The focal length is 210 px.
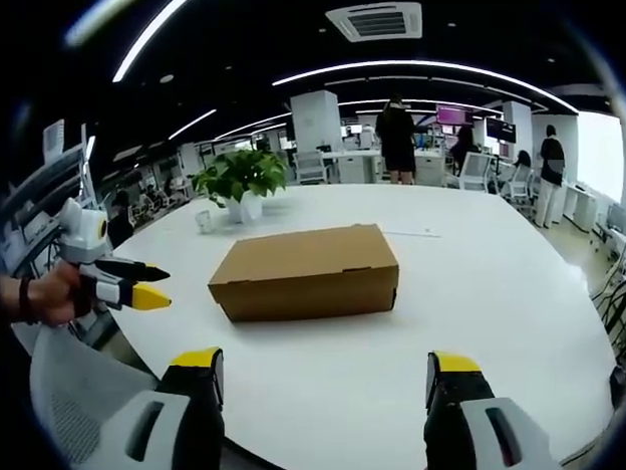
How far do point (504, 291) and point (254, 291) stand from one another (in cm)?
46.3

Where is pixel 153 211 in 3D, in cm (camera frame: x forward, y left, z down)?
(424.0, 400.8, -69.5)

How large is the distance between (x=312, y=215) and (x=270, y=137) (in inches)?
224.88

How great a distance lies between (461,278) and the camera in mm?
343

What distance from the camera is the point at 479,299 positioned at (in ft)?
0.93

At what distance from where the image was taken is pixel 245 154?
28.07 inches

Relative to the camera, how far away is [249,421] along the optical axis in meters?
0.17

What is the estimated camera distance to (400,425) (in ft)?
0.48

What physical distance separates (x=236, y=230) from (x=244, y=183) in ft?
0.59

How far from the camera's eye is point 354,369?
232mm

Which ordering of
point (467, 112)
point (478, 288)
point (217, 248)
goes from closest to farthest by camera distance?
point (478, 288), point (217, 248), point (467, 112)

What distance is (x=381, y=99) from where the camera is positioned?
16.706ft

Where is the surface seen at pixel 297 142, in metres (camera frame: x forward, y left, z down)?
(5.373, 0.440, -2.527)

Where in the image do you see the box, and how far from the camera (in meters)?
(307, 268), 0.307 meters

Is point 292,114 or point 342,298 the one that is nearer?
point 342,298

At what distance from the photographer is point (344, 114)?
5.71m

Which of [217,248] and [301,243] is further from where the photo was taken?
[217,248]

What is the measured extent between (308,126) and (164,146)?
13.770 feet

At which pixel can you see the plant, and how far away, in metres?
(240, 178), 0.719 metres
